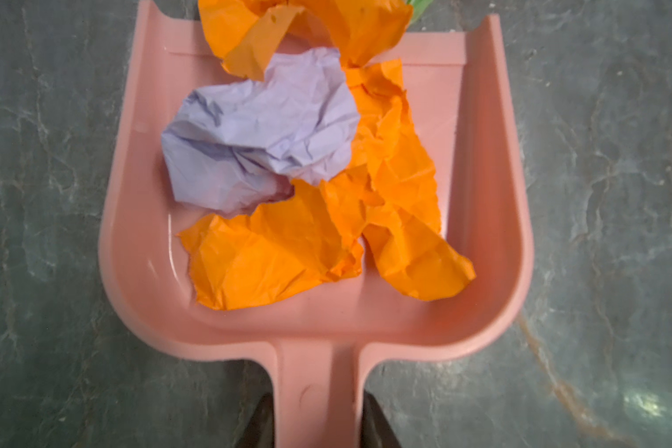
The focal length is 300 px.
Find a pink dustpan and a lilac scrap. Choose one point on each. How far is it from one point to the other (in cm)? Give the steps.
Pink dustpan: pixel (494, 198), depth ≈ 10.8 cm
Lilac scrap: pixel (265, 128), depth ≈ 9.6 cm
Offset across the image ≈ 8.4 cm
Depth offset = 10.8 - 9.6 = 1.2 cm
Total distance = √(offset across the image² + depth offset²) = √(8.4² + 1.2²) = 8.5 cm
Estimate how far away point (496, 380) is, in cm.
12.2
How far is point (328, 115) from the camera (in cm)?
10.1
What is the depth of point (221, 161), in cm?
10.4
